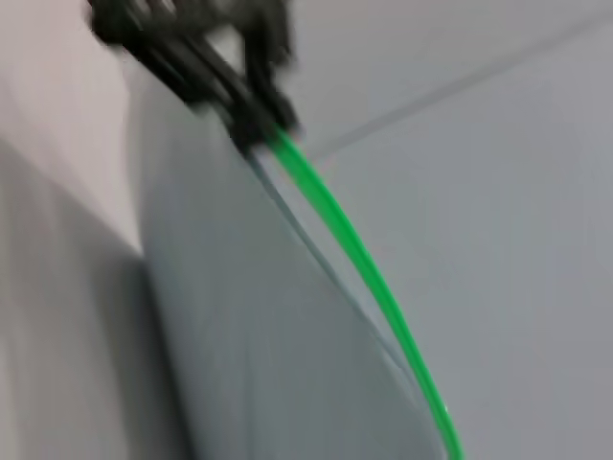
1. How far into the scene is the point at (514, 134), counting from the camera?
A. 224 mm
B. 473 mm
B
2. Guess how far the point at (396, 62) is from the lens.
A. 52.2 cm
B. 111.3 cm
A
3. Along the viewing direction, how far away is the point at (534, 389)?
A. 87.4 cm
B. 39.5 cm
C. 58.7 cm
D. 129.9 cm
B
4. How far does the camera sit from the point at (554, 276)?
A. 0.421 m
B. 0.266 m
A
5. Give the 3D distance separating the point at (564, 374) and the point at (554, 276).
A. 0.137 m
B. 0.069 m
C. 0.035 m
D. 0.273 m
B
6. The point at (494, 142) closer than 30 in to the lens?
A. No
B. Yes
B
